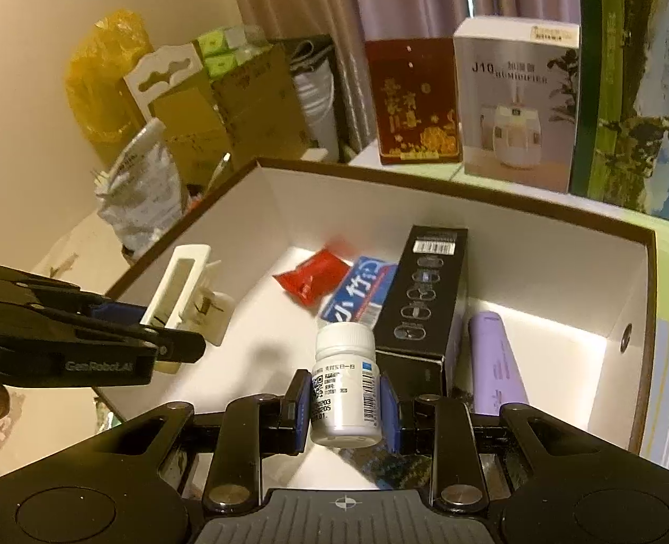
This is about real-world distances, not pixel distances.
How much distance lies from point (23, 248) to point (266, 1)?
1.443 meters

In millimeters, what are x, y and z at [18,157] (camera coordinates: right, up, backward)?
(-1151, 426, -1060)

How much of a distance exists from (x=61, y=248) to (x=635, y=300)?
1647 millimetres

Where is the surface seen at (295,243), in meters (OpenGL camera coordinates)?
(-0.043, 0.031, -0.434)

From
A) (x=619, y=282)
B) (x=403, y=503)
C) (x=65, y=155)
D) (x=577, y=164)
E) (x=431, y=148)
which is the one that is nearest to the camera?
(x=403, y=503)

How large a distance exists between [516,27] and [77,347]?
46.3cm

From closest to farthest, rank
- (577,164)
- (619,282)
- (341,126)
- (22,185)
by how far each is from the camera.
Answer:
(619,282) → (577,164) → (22,185) → (341,126)

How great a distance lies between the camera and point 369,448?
245 mm

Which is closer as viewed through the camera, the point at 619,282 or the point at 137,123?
the point at 619,282

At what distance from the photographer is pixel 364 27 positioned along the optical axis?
4.217 ft

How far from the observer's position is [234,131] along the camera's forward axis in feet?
3.343

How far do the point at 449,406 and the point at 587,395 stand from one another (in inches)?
9.08

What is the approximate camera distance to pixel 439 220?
0.296 meters

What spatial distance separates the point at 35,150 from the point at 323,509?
1.602 metres

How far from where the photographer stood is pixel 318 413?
126 mm

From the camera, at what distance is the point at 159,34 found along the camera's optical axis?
4.360 ft

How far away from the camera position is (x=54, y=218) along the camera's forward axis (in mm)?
1264

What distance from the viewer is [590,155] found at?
355mm

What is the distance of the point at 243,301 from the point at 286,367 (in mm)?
100

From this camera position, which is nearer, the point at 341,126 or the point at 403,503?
the point at 403,503

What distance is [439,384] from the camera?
0.682 ft

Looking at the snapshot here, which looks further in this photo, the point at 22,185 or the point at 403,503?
the point at 22,185

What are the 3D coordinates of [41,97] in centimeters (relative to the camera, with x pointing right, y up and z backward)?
(-106.7, 64.1, -104.3)
